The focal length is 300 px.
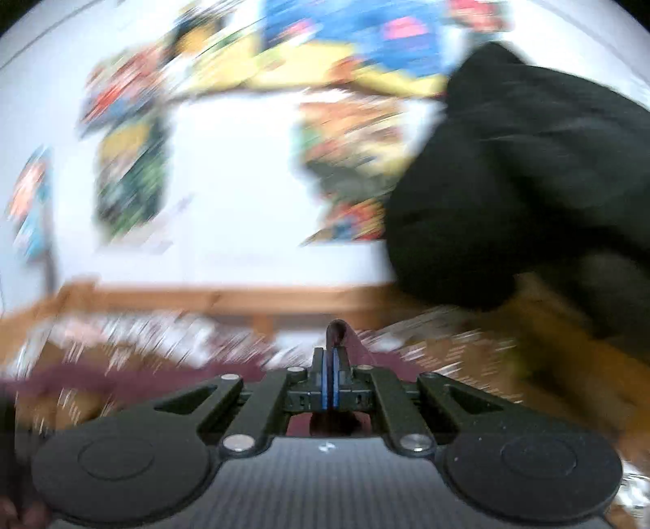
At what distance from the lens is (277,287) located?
638mm

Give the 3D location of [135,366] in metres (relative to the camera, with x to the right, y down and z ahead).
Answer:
(-0.371, 0.157, 0.476)

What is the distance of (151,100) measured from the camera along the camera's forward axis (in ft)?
1.862

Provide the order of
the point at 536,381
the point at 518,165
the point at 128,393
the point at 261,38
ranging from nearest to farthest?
the point at 518,165, the point at 536,381, the point at 128,393, the point at 261,38

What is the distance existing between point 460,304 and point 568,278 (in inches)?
6.89

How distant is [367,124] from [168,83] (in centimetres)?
51.7

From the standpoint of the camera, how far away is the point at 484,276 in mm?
370

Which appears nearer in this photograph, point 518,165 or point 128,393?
point 518,165

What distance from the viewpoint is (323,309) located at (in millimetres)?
650

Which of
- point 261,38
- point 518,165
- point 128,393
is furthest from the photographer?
point 261,38

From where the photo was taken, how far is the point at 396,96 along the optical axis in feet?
1.972

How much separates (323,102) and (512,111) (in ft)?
1.532

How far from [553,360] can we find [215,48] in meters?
0.968

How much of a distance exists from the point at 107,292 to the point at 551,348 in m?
0.958

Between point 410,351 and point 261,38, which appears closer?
point 410,351

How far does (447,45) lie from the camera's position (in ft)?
1.815

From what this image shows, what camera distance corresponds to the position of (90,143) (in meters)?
0.576

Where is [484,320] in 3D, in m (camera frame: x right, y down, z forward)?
(0.236, 0.055, 0.413)

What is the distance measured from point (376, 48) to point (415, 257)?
0.566 metres

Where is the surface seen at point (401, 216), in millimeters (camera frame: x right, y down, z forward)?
(92, -85, 368)

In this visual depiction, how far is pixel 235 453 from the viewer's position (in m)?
0.052

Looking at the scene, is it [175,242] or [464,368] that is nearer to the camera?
[464,368]

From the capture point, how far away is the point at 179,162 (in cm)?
62.0
